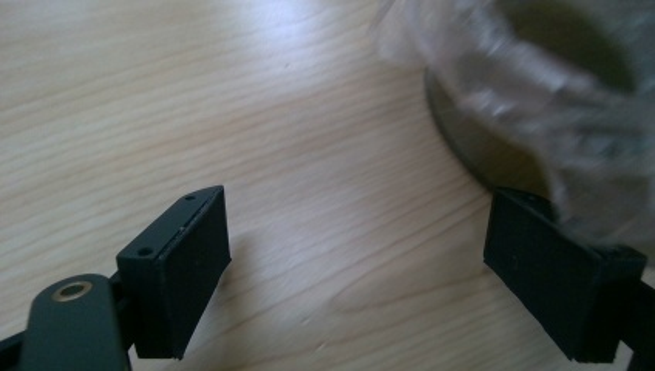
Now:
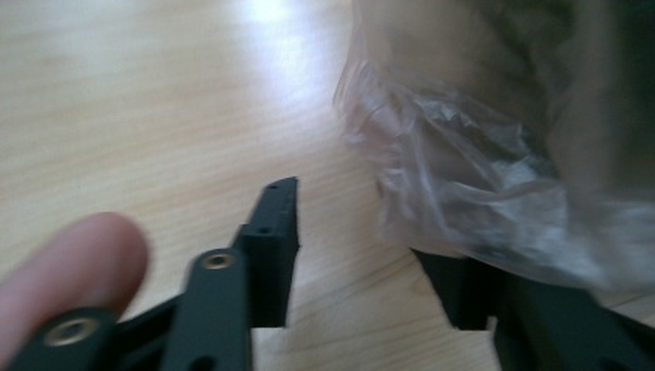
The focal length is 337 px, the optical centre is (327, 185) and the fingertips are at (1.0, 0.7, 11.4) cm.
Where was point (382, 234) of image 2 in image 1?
[433, 178]
